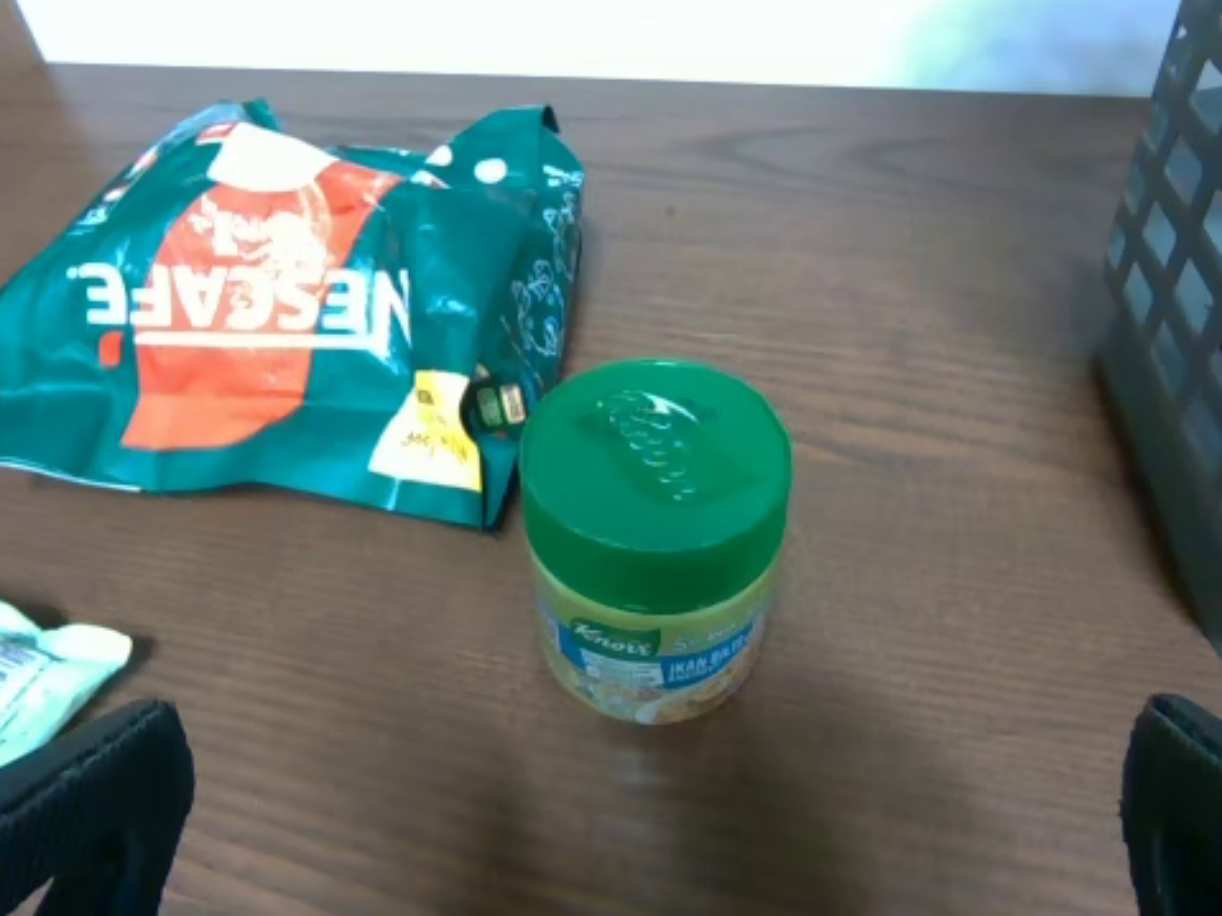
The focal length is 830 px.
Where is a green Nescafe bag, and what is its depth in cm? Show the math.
Location: (281, 325)
Edge pixels: (26, 265), (566, 323)
Apparent size = sqrt((566 - 26)**2 + (323 - 265)**2) = 543 px
Physical size ~ 19.8 cm
Depth = focal length * physical size / apparent size = 830 * 19.8 / 543 = 30.3 cm
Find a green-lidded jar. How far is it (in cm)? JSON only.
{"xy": [656, 440], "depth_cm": 20.0}
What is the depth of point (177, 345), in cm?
29.3
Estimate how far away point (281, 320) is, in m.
0.291
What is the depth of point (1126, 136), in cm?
48.4
